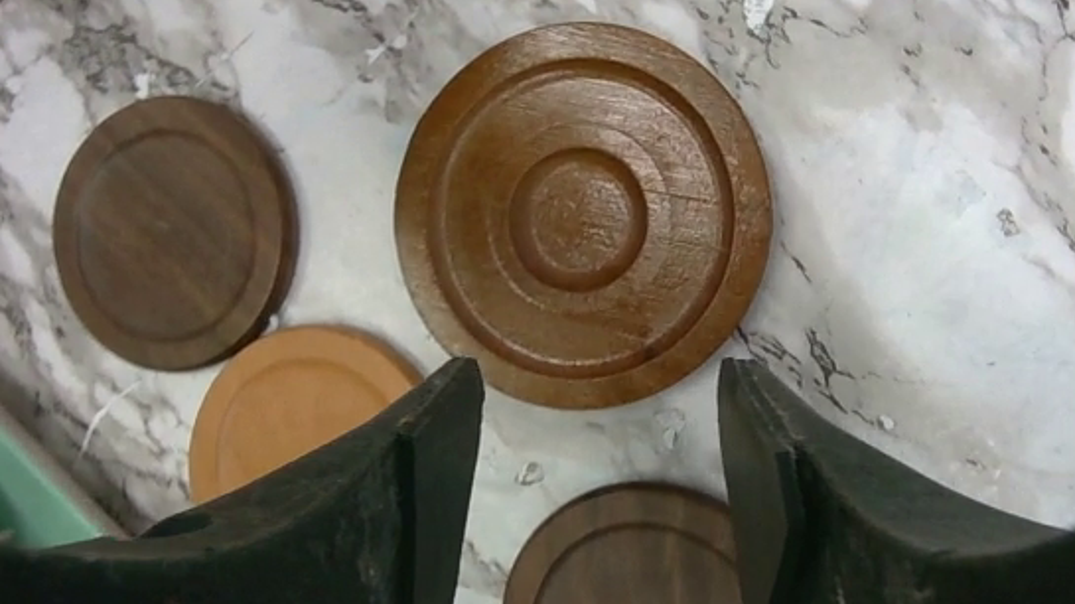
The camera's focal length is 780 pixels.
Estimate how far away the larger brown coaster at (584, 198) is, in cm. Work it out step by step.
Real size: about 10.7 cm
Opposite edges: (449, 349), (717, 81)
Size in the image = sqrt((717 - 449)^2 + (349 - 81)^2) = 379 px
Depth = focal length * real size / size in the image = 780 * 10.7 / 379 = 22.0 cm
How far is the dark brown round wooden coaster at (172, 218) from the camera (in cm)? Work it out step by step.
Real size: about 8.8 cm
Opposite edges: (175, 97), (175, 370)
Size in the image = 370 - 97 = 273 px
Depth = focal length * real size / size in the image = 780 * 8.8 / 273 = 25.1 cm
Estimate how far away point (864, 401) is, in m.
0.214
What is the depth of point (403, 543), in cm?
9.7
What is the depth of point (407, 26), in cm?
24.0
